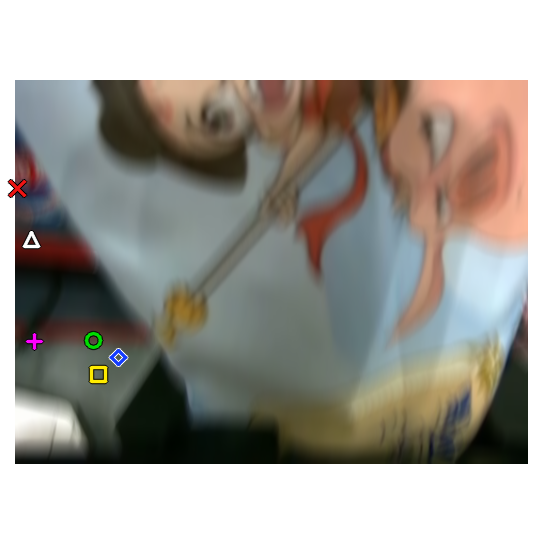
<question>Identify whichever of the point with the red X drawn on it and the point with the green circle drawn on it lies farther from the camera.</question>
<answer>Depth comparison of the point with the red X drawn on it and the point with the green circle drawn on it: the farther is the point with the green circle drawn on it.</answer>
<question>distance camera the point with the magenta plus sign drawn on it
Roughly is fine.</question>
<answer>The range from the camera to the point with the magenta plus sign drawn on it is 96 cm.</answer>
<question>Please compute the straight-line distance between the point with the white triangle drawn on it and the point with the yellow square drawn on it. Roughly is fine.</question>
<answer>The 3D distance between the point with the white triangle drawn on it and the point with the yellow square drawn on it comes to 48 cm.</answer>
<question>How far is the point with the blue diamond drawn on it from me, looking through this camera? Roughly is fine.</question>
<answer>Looking through the camera, the point with the blue diamond drawn on it is about 100 cm away.</answer>
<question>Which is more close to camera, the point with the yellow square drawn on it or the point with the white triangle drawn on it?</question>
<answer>Comparing how far the point with the yellow square drawn on it and the point with the white triangle drawn on it are from the camera, the nearer is the point with the white triangle drawn on it.</answer>
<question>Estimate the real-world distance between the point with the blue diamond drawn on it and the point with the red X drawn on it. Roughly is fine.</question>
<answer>The segment joining the point with the blue diamond drawn on it and the point with the red X drawn on it has a length of 56 cm.</answer>
